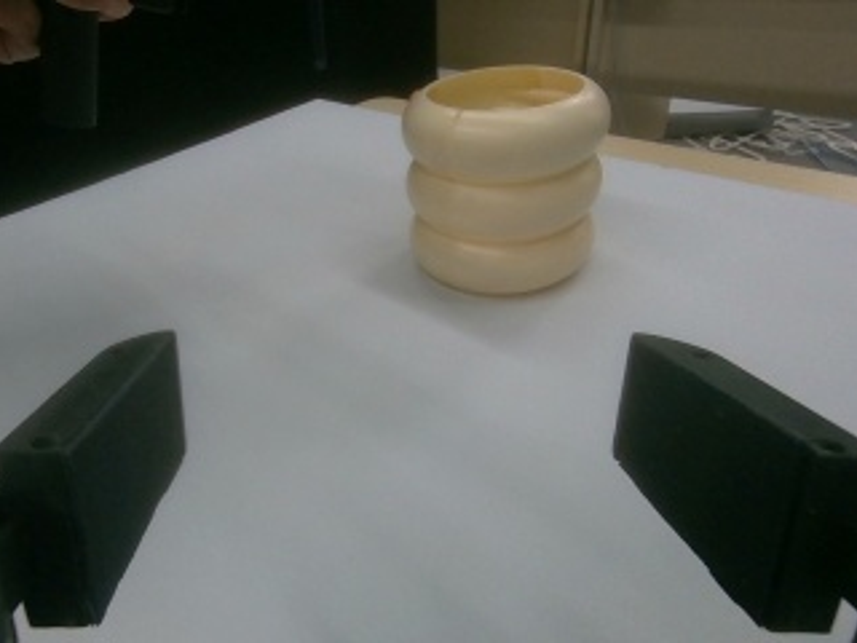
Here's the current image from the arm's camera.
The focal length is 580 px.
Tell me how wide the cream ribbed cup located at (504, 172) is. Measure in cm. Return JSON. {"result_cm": 9.8}
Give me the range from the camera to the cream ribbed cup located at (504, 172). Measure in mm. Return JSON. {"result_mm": 272}
